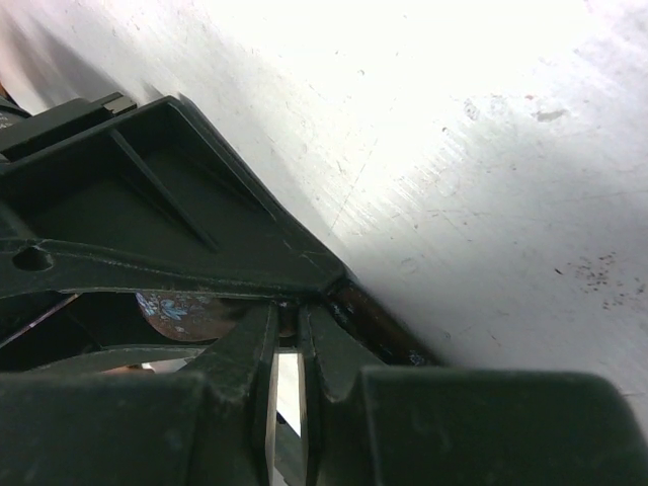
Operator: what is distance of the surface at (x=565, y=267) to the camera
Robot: It's roughly 7.9 centimetres from the lens.
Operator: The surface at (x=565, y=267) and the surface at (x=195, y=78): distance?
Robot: Straight line: 10.9 centimetres.
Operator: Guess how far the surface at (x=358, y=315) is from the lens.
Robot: I'd estimate 13.8 centimetres.
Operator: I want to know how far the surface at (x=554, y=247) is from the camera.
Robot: 7.8 centimetres or so.
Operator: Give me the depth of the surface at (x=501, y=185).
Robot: Its depth is about 7.9 centimetres.
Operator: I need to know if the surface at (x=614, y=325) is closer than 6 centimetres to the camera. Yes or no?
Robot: no
